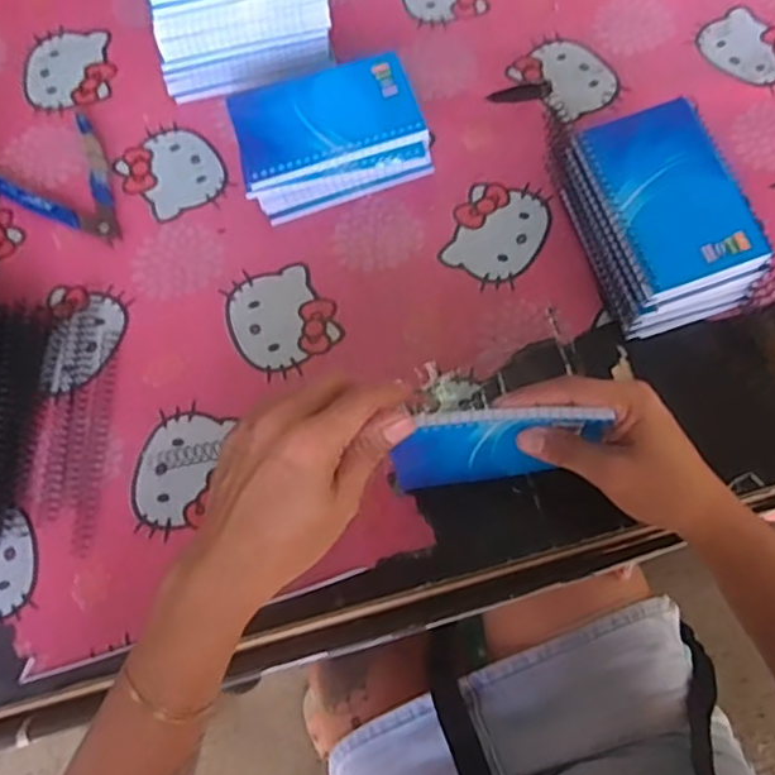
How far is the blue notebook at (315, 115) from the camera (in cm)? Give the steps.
Edges: (238, 149), (415, 94)
True size ≈ 13.4 cm
Size in the image = √((415 − 238)² + (149 − 94)²) = 185 px
Focal length ≈ 720 px
Distance from the camera = focal length × true size / size in the image = 720 × 13.4 / 185 = 52.2 cm
